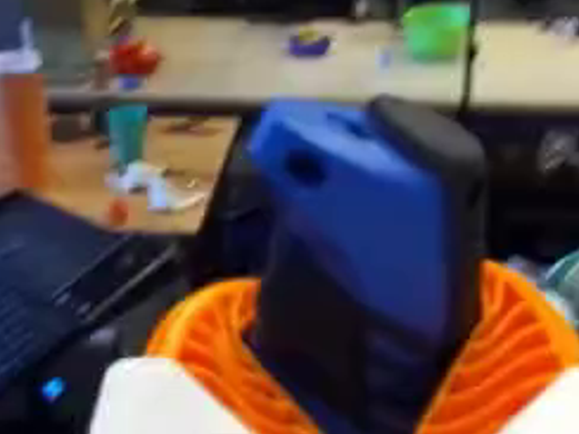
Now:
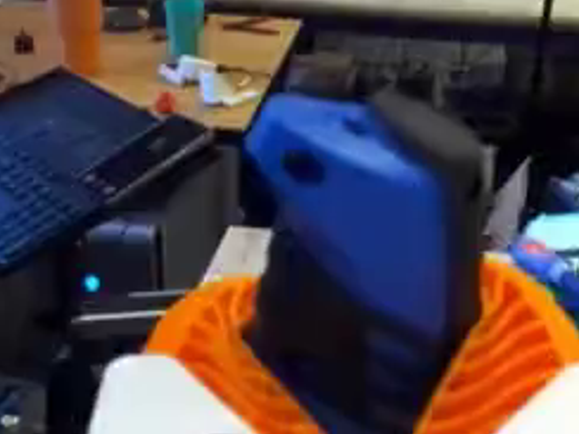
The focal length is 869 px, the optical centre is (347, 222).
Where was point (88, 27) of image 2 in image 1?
[36, 144]
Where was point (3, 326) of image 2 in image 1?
out of view
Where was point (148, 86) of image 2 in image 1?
[98, 197]
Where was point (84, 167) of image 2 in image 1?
[55, 289]
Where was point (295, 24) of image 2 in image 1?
[233, 125]
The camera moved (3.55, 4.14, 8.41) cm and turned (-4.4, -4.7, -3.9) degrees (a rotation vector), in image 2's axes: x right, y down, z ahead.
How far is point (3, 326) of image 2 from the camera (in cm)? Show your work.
Same point in image 1: out of view, so can't triangulate
Depth ~ 214.6 cm
